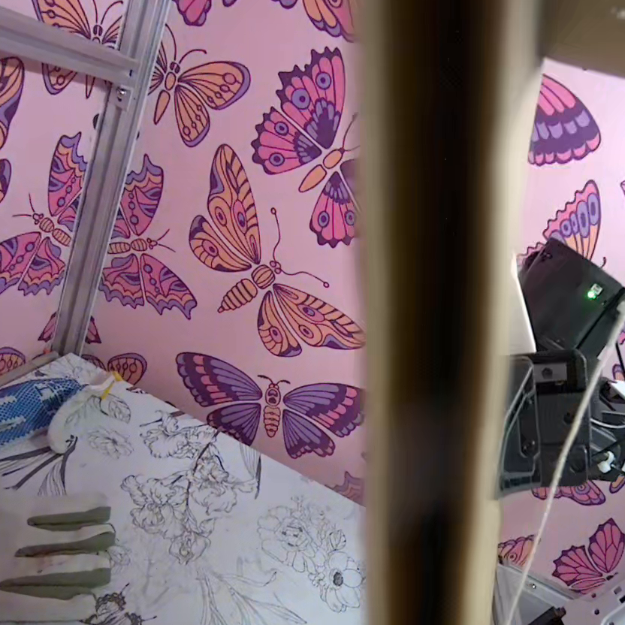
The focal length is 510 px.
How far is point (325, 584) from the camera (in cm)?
65.6
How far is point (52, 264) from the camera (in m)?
0.727
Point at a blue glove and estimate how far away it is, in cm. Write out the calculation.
Position in the image: (1, 418)
Edge pixels: (10, 386), (22, 439)
Span in the image = sqrt((22 - 10)^2 + (439 - 386)^2) = 54 px
Physical span ≈ 6.9 cm
Distance = focal length * physical span / span in the image = 510 * 6.9 / 54 = 65.2 cm
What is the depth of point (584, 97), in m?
0.638
